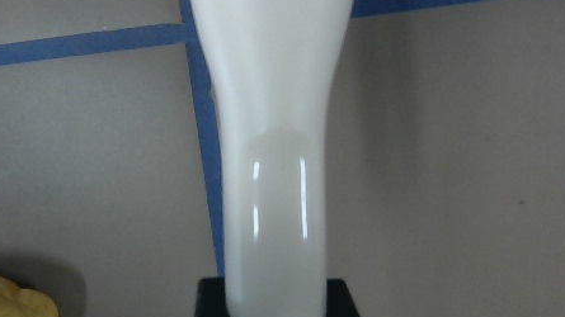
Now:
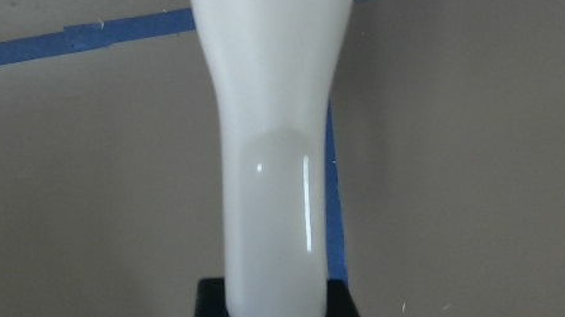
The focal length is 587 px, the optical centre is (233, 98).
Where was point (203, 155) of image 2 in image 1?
out of view
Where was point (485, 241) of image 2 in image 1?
out of view
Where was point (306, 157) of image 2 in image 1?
moved
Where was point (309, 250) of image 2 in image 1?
moved
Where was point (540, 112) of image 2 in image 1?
out of view
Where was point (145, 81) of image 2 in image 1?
out of view
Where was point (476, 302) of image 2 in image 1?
out of view
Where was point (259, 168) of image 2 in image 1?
moved
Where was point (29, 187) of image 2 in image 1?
out of view
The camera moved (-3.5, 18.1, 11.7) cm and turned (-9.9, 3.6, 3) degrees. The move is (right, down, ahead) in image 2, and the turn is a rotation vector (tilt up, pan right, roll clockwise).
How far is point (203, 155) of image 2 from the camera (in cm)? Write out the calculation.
In image 1: out of view, so can't triangulate
Estimated depth ≈ 27.5 cm
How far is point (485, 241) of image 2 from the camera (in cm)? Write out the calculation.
In image 1: out of view, so can't triangulate
Estimated depth ≈ 30.7 cm
